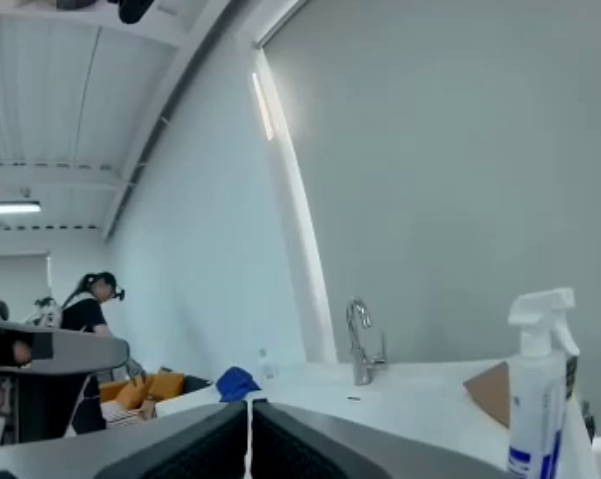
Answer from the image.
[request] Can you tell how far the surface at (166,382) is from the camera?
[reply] I'd estimate 151 cm.
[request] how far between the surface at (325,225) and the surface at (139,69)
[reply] Roughly 189 cm in a straight line.
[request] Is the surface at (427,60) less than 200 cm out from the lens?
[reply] Yes.
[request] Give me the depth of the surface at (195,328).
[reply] 150 cm or so.
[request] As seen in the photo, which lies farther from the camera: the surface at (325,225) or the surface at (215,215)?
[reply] My answer is the surface at (215,215).
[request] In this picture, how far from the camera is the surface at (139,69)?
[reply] Looks like 157 cm.
